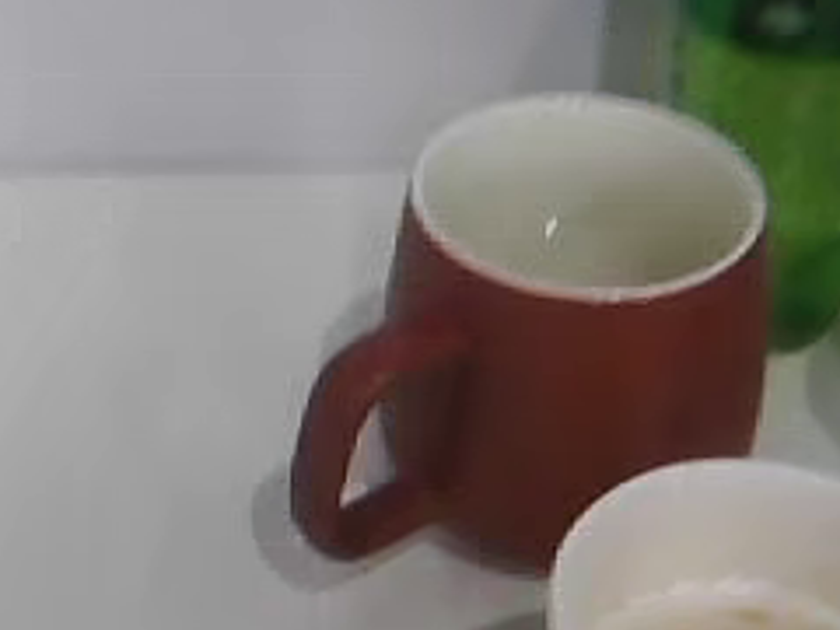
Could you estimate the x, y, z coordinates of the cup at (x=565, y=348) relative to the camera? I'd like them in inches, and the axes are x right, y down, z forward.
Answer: (1.6, -0.2, 14.0)
